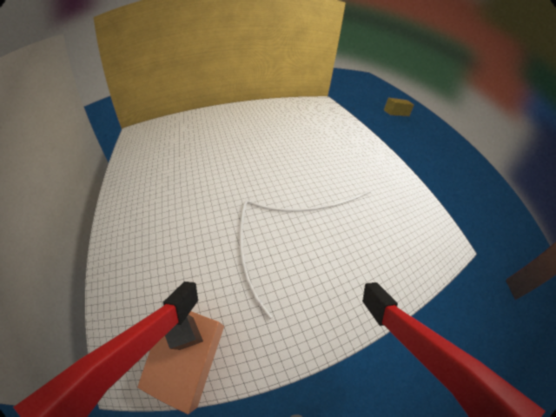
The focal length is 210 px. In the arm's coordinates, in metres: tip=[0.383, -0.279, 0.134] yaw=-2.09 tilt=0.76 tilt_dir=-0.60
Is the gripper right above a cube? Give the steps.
Cube: pixel (184, 334)
Spot straight below the gripper: (270, 326)
Offset right in the picture: about -0.084 m
Offset up in the picture: about -0.026 m
Picture right, in the arm's axes = (cos(yaw), sin(yaw)) = (cos(-2.09), sin(-2.09)) = (-0.496, -0.868)
Picture up, in the arm's axes = (-sin(yaw), cos(yaw)) = (0.868, -0.496)
Move = offset right * picture right + offset up * picture up = -0.084 * (-0.496, -0.868) + (-0.026) * (0.868, -0.496) = (0.019, 0.086) m
Target = tip + move = (0.383, -0.279) + (0.019, 0.086) = (0.402, -0.193) m
Distance to move = sqrt(0.019^2 + 0.086^2) = 0.088 m
Lined up (within 0.02 m)? 0.088 >= 0.02, so no
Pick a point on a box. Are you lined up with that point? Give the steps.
Box: pixel (182, 367)
Spot straight below the gripper: (270, 326)
Offset right in the picture: about -0.094 m
Offset up in the picture: about -0.064 m
Picture right, in the arm's axes = (cos(yaw), sin(yaw)) = (cos(-2.09), sin(-2.09)) = (-0.496, -0.868)
Picture up, in the arm's axes = (-sin(yaw), cos(yaw)) = (0.868, -0.496)
Move = offset right * picture right + offset up * picture up = -0.094 * (-0.496, -0.868) + (-0.064) * (0.868, -0.496) = (-0.009, 0.113) m
Target = tip + move = (0.383, -0.279) + (-0.009, 0.113) = (0.374, -0.166) m
Distance to move = sqrt((-0.009)^2 + 0.113^2) = 0.113 m
Lined up (within 0.02 m)? 0.113 >= 0.02, so no
